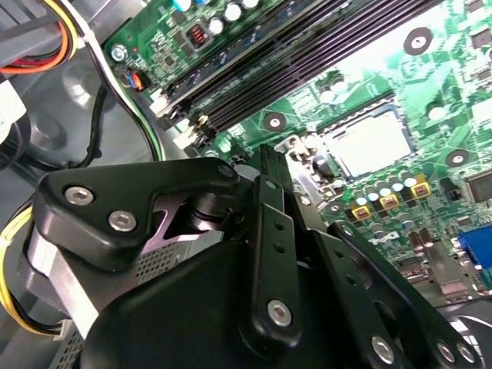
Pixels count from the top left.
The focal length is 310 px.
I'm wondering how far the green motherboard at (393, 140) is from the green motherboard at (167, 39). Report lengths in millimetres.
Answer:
125
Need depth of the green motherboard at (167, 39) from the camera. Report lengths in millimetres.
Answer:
143
